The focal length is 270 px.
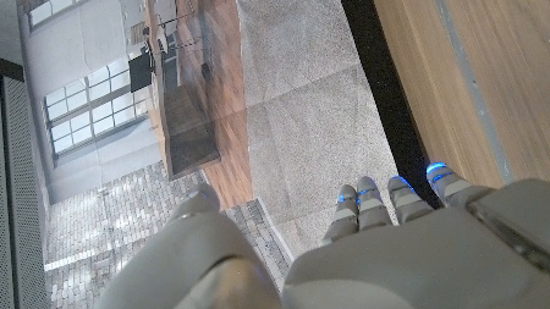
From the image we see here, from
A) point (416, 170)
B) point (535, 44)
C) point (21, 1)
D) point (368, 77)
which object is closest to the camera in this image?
point (535, 44)

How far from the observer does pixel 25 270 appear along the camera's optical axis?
1066 mm

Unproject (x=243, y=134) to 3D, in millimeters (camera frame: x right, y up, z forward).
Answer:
(-58, 35, 540)

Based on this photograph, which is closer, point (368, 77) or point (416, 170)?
point (416, 170)

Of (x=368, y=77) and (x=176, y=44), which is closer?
(x=368, y=77)

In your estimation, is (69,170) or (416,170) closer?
(416,170)

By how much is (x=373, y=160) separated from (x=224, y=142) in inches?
11.36

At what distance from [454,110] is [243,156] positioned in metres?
0.361

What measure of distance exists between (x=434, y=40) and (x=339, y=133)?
0.215m

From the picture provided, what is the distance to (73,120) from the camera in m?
0.690

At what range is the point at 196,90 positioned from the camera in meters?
0.590

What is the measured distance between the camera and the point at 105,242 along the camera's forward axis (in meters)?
0.614

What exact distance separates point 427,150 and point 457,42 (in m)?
0.227

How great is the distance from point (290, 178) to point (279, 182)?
0.072 feet

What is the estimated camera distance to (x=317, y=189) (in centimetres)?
47.7

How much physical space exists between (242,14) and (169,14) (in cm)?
18.2

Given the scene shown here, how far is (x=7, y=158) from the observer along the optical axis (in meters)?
1.166

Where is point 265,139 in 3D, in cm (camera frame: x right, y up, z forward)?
(-1.5, 2.5, 52.4)

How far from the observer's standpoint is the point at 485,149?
24.0cm

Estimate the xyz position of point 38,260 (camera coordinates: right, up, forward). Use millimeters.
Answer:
(-865, -363, 1088)

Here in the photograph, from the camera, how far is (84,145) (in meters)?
0.669

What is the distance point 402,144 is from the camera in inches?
18.27

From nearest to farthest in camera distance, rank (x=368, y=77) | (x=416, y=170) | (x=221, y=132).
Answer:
1. (x=416, y=170)
2. (x=368, y=77)
3. (x=221, y=132)
